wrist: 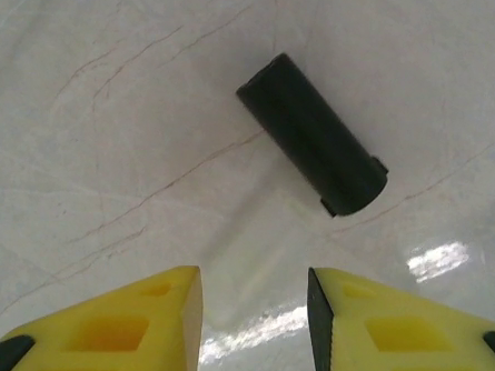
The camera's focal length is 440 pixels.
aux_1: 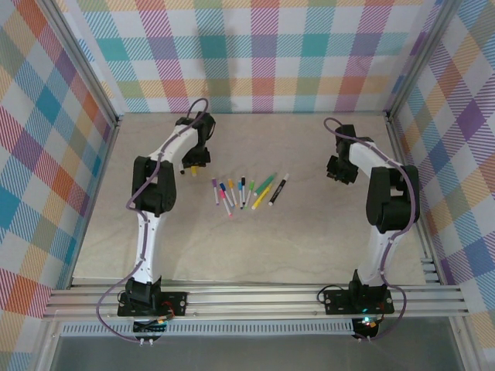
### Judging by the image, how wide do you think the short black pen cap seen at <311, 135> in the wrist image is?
14 mm

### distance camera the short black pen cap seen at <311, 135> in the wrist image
96 mm

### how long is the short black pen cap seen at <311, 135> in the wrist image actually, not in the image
38 mm

